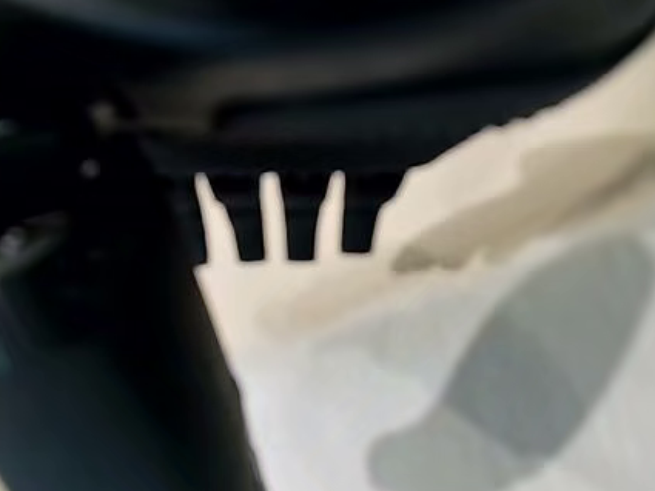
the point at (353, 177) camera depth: 125 millimeters
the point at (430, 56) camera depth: 53 millimeters
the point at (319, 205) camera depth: 138 millimeters
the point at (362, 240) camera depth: 145 millimeters
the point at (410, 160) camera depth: 82 millimeters
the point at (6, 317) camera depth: 48 millimeters
